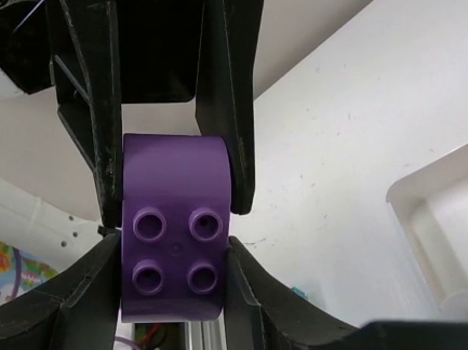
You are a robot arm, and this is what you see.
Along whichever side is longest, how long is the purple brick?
~6.0cm

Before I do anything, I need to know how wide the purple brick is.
~3.2cm

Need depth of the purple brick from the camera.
~12.5cm

